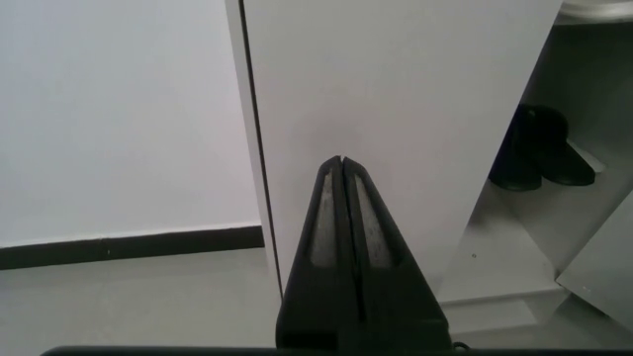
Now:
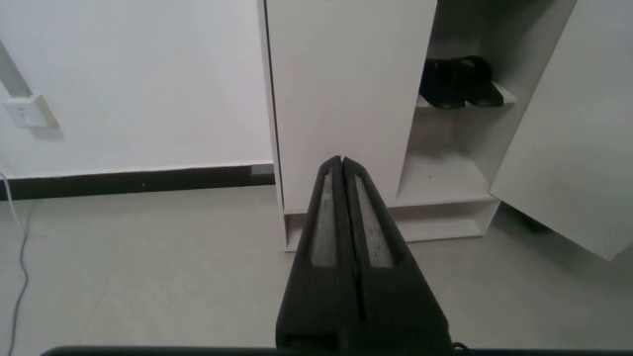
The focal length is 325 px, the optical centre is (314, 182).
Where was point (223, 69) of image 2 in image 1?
[198, 119]
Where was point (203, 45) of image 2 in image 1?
[169, 90]
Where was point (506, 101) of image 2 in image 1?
[596, 174]
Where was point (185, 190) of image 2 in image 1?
[160, 257]
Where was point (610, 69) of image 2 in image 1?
out of view
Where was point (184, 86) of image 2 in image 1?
[148, 140]
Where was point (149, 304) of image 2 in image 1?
out of view
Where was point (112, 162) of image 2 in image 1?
[65, 228]
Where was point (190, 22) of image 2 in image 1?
[149, 60]
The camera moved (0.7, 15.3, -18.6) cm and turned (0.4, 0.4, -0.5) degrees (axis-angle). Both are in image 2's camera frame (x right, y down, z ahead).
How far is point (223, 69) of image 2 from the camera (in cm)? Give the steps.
Match in image 1: (198, 119)
Lens distortion: small
Without the rotation = (198, 119) rotated by (-0.4, -0.4, 0.5) degrees = (196, 120)
Disparity in y = 120 - 69 = 51 px
Pixels from centre = 120 - 182 = -62 px
Depth = (focal length * move down - pixels from centre * move ahead) / disparity = (325 * 15.3 - (-62) * (-18.6)) / 51 = (4972.5 - 1153.2) / 51 = 3819.3 / 51 = 74.9 cm
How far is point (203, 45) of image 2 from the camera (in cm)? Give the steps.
Match in image 1: (169, 90)
Lens distortion: small
Without the rotation = (169, 90) rotated by (-0.4, -0.4, 0.5) degrees = (167, 91)
Disparity in y = 91 - 45 = 46 px
Pixels from centre = 91 - 182 = -91 px
Depth = (focal length * move down - pixels from centre * move ahead) / disparity = (325 * 15.3 - (-91) * (-18.6)) / 46 = (4972.5 - 1692.6) / 46 = 3279.9 / 46 = 71.3 cm
